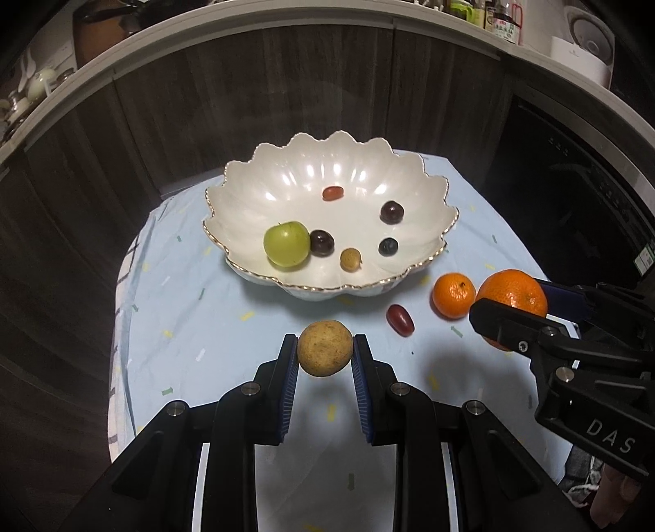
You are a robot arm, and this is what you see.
Measured from the camera, the green fruit at (x=287, y=243) is 23.9 cm away.
From the lens, the light blue cloth at (x=184, y=327) is about 23.1 cm away.
The picture puts the spot at (x=296, y=176) at a depth of 34.4 cm.
The white scalloped bowl at (x=245, y=192) is at a depth of 30.6 cm.
The distance from the small tan round fruit at (x=324, y=348) to the held mandarin at (x=512, y=292) is 9.6 cm.
By my estimate, the spot at (x=450, y=216) is 23.6 cm from the camera.
The range from the camera to the small tan round fruit at (x=324, y=348) is 10.6 cm.
As for the held mandarin at (x=512, y=292) and the red oblong fruit at (x=400, y=320), the farther away is the red oblong fruit.
